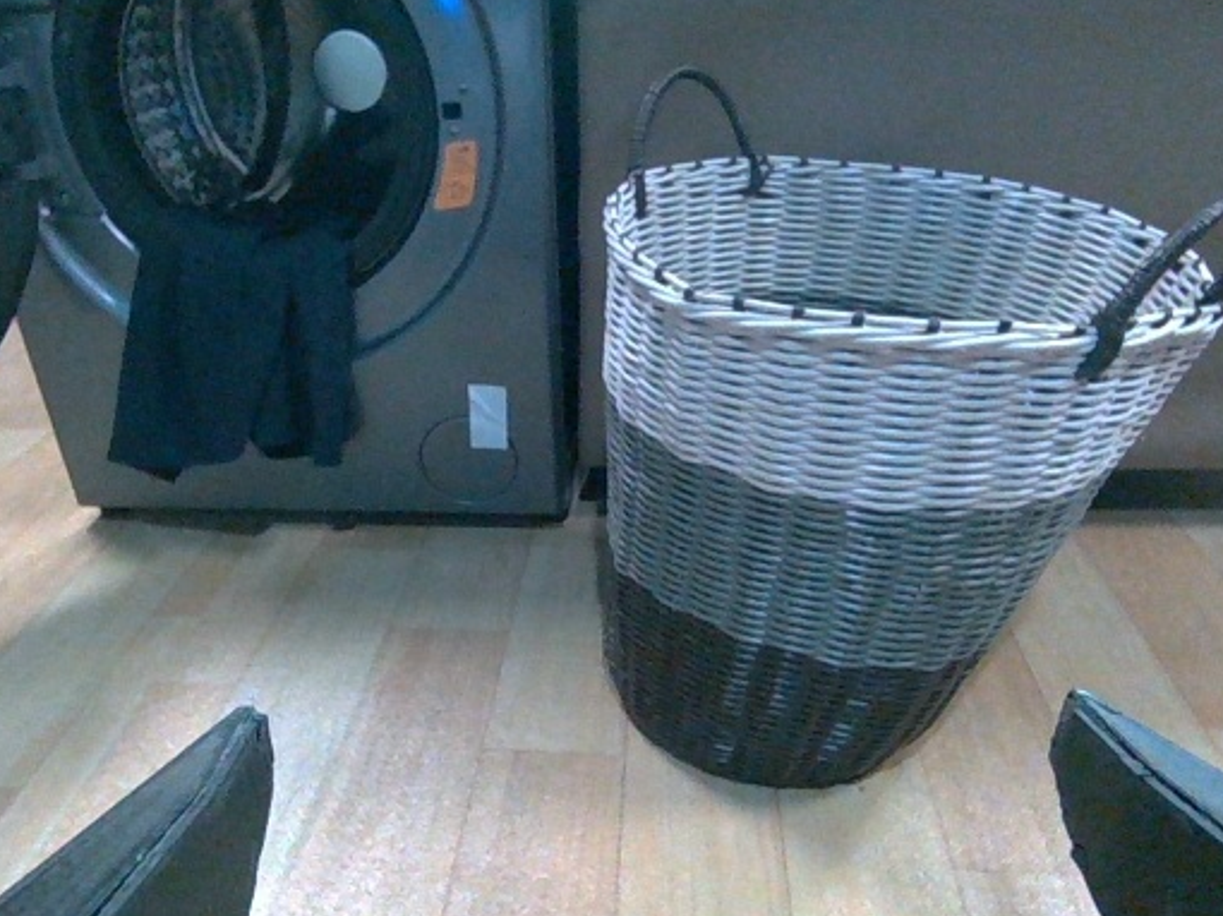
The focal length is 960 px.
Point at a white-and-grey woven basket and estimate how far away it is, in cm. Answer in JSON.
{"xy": [871, 454], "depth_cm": 61.3}
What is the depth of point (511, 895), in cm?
72.6
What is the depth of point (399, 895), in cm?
72.6
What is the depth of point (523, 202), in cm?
90.7
